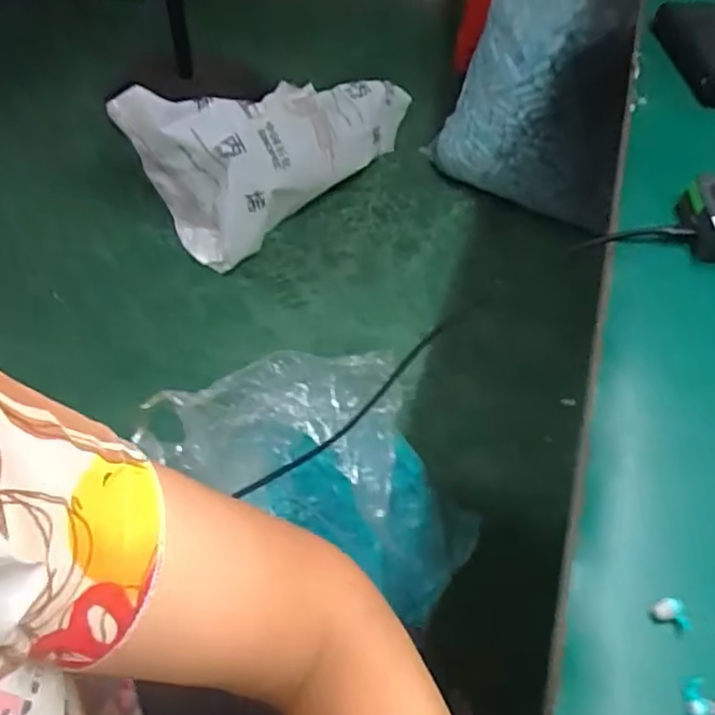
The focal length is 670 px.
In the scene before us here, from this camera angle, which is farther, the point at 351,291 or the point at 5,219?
the point at 5,219

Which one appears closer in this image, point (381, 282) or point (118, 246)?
point (381, 282)

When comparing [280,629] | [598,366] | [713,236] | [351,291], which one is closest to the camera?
[280,629]

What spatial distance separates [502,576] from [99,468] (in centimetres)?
96.9

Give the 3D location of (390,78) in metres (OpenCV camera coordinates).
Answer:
(0.076, -0.643, 1.550)

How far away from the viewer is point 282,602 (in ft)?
0.921

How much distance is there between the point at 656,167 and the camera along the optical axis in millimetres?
655

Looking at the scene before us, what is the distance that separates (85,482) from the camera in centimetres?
22.2

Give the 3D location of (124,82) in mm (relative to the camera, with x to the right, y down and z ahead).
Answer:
(-462, -545, 1336)

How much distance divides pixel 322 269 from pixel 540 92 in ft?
1.877

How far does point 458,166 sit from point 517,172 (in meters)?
0.149

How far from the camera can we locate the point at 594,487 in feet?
1.393

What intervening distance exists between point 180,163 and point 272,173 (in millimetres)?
189

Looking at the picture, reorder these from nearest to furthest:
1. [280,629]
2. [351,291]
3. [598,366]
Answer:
1. [280,629]
2. [598,366]
3. [351,291]

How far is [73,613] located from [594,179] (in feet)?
4.602

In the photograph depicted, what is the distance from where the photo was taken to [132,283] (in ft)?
5.195

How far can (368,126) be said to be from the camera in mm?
1529

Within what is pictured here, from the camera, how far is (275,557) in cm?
28.8

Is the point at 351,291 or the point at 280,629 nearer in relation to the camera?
the point at 280,629

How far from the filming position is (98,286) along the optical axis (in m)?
1.641

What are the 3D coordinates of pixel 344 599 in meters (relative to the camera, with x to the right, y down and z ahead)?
(-0.006, 0.109, 0.305)

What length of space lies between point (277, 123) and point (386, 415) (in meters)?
0.803

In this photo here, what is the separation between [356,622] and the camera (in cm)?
30.2
